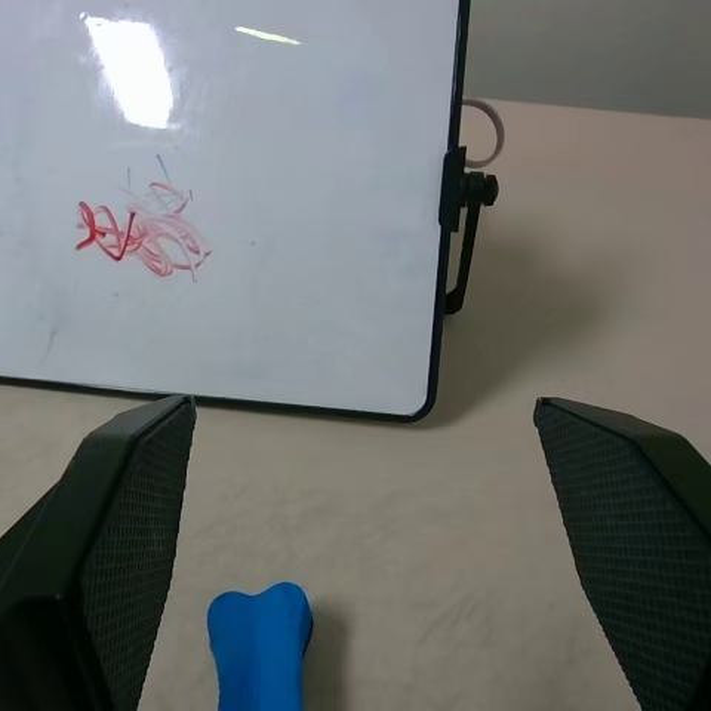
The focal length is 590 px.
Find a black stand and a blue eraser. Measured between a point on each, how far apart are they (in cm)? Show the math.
Black stand: pixel (471, 191), depth ≈ 24.2 cm
Blue eraser: pixel (259, 633), depth ≈ 19.1 cm
Offset across the image ≈ 18.0 cm
Depth offset = 24.2 − 19.1 = 5.1 cm
Total distance = √(offset across the image² + depth offset²) = √(18.0² + 5.1²) = 18.7 cm
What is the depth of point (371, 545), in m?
0.23
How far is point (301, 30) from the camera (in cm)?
23.6
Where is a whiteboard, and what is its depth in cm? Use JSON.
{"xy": [168, 196], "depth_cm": 26.5}
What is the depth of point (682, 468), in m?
0.07
